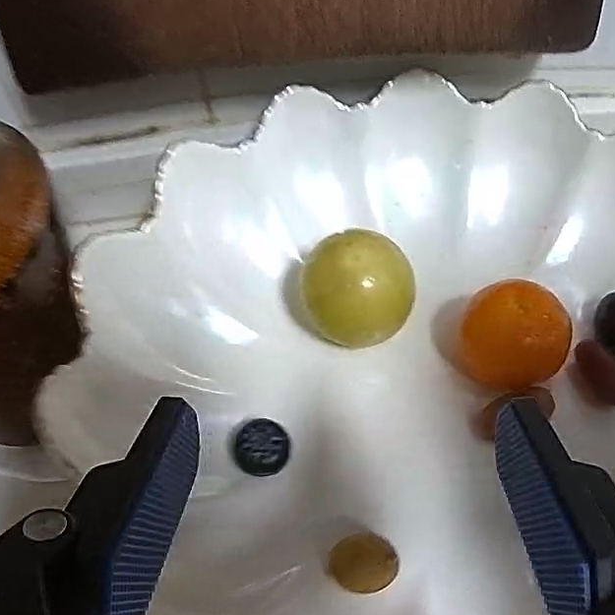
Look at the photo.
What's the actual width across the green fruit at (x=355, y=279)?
Approx. 4.6 centimetres.
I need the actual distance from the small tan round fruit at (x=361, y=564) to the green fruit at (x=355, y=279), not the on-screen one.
Approx. 10.6 centimetres.
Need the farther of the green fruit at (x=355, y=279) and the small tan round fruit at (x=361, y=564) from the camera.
The green fruit.
